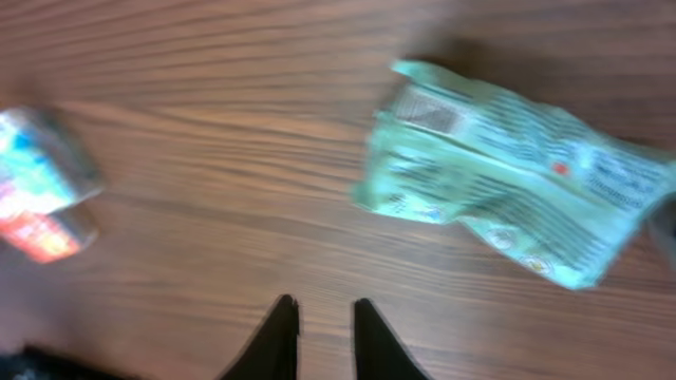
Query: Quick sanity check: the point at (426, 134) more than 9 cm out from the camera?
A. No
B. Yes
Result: B
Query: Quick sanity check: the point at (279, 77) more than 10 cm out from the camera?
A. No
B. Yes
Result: B
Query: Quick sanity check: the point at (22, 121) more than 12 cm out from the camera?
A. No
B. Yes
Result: B
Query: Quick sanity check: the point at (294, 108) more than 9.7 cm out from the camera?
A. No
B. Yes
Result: B
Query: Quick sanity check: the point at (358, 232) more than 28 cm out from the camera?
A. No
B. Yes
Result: A
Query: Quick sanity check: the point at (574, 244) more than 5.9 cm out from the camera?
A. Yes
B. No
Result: A
